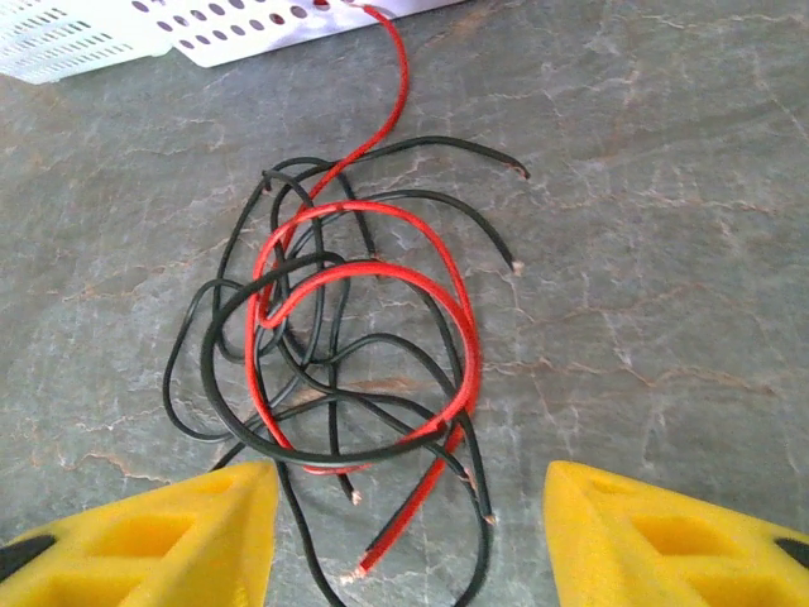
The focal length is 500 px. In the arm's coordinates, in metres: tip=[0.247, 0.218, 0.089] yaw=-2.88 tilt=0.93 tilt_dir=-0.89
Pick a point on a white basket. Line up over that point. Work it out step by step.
White basket: pixel (52, 38)
Where the gripper would land: (524, 487)
Error right in the picture ≈ -0.283 m
Error up in the picture ≈ 0.283 m
Picture right, in the arm's axes = (cos(yaw), sin(yaw)) = (cos(-2.88), sin(-2.88)) = (-0.966, -0.259)
Picture up, in the arm's axes = (-sin(yaw), cos(yaw)) = (0.259, -0.966)
Move = error right × picture right + error up × picture up = -0.283 × (-0.966, -0.259) + 0.283 × (0.259, -0.966) = (0.347, -0.200) m
New position = tip + move = (0.247, 0.218) + (0.347, -0.200) = (0.594, 0.018) m
Length of the move = √(0.347² + (-0.200)²) = 0.401 m
Lined up already (within 0.02 m)? 0.401 ≥ 0.02, so no
